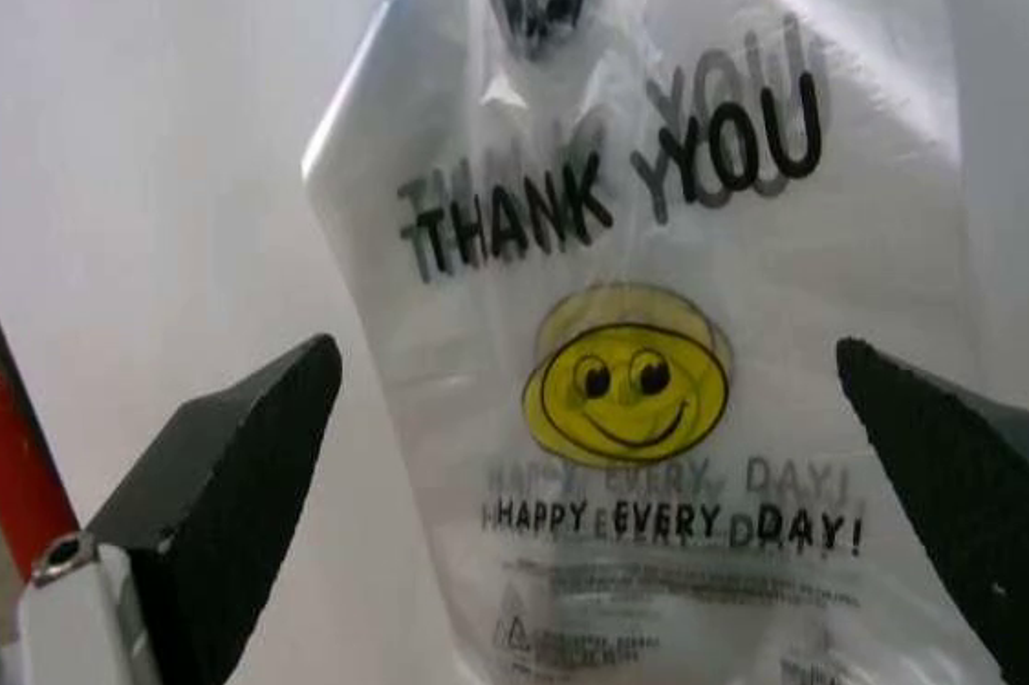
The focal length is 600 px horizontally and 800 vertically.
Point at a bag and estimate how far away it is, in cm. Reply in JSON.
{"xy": [632, 158], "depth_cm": 28.4}
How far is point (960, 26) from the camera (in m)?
0.251
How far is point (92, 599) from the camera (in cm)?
6.5
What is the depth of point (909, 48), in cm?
21.9
